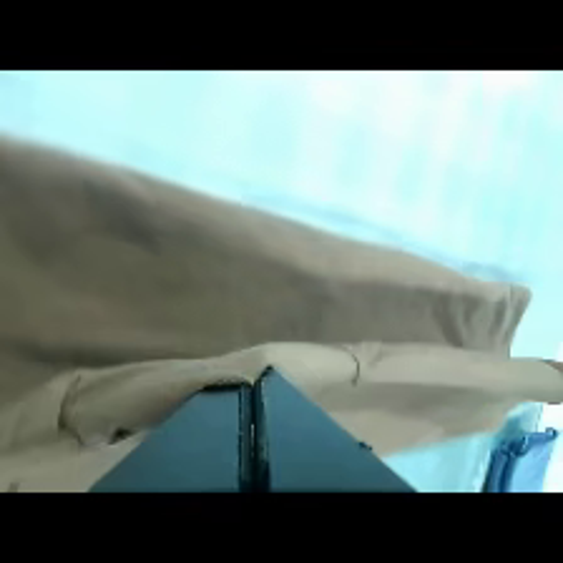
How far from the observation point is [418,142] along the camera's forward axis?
1.414ft

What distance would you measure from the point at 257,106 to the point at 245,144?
20 mm

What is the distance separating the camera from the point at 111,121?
0.249 metres

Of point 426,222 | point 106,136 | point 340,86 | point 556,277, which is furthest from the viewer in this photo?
point 556,277

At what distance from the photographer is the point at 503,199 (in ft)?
1.861

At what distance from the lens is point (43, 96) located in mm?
226

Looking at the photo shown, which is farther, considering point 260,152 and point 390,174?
point 390,174

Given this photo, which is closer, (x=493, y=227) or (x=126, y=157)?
(x=126, y=157)

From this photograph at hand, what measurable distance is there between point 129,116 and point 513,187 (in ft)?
1.441

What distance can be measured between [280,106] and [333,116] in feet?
0.155

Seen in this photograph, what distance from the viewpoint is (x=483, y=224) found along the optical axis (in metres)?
0.546

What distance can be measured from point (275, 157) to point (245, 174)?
0.024m

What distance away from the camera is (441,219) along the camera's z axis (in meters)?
0.484

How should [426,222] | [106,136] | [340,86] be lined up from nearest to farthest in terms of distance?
[106,136] → [340,86] → [426,222]

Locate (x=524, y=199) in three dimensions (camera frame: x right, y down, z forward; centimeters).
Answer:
(26.2, -9.2, 60.5)

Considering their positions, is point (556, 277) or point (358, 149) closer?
point (358, 149)

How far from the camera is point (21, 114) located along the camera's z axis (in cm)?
22.1

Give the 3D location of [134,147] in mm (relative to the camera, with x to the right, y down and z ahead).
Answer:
(-55, -62, 259)

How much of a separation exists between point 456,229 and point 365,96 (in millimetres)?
181

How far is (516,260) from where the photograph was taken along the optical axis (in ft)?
2.046

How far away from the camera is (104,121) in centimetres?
24.6

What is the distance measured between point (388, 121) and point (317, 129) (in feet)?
0.244

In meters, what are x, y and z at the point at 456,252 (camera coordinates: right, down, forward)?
(0.166, -0.033, 0.517)
